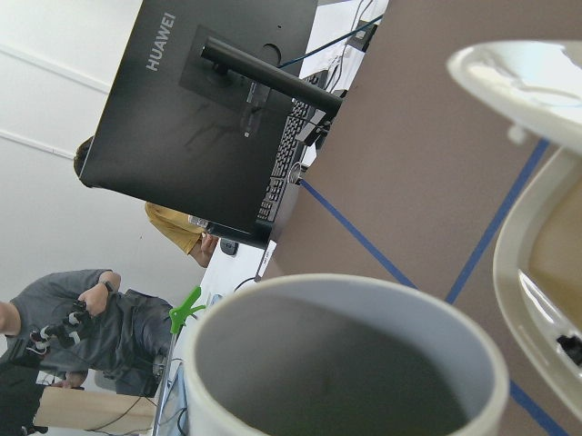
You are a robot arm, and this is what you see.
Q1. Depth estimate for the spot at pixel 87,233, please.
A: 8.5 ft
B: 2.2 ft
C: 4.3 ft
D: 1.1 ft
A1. A

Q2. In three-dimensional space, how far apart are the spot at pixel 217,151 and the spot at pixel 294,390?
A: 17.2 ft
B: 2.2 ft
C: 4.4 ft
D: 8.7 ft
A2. B

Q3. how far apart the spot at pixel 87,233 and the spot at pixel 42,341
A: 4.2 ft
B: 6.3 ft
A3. A

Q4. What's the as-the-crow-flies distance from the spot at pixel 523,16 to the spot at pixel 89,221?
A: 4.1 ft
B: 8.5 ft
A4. B

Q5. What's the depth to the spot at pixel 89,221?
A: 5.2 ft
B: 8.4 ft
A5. B

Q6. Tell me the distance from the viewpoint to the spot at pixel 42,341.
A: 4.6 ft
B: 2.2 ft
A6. A

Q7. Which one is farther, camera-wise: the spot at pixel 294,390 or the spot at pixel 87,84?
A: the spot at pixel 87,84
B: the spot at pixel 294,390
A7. A

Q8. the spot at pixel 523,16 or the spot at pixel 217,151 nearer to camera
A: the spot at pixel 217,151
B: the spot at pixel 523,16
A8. B

